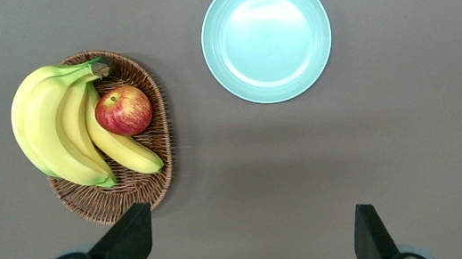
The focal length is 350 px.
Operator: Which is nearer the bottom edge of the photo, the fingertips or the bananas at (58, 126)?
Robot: the fingertips
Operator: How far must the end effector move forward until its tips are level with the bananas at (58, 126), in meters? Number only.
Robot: 0.300
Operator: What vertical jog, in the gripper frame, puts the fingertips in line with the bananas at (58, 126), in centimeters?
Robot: 2.6 down
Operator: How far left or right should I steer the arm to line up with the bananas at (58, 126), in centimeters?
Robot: 28.7 to the left
